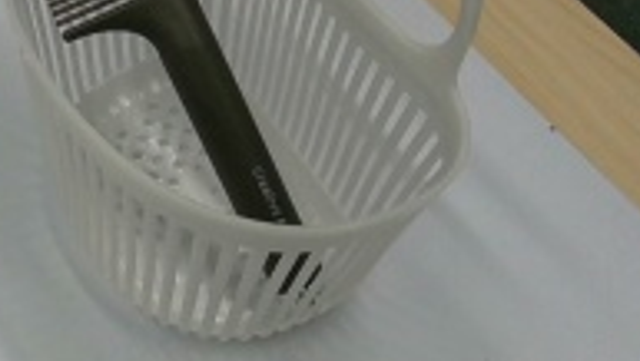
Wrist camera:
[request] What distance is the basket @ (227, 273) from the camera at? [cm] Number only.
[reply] 18.7
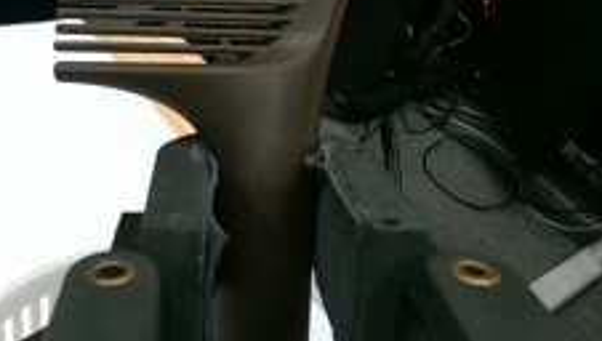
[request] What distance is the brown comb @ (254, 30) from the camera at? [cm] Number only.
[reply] 8.3
